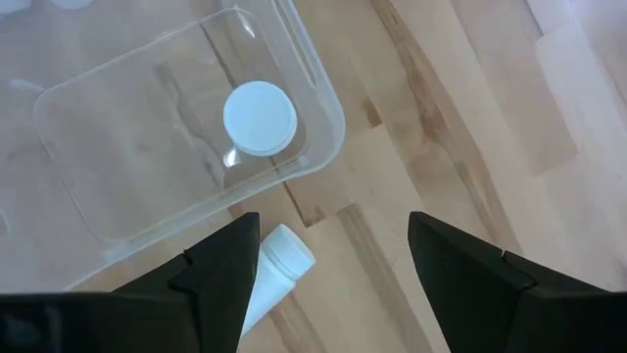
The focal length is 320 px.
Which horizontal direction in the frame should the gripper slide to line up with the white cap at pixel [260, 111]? Left.
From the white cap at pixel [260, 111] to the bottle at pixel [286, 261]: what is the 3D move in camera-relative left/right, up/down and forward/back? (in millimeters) Right: 10 millimetres, down: 87 millimetres, forward: 43 millimetres.
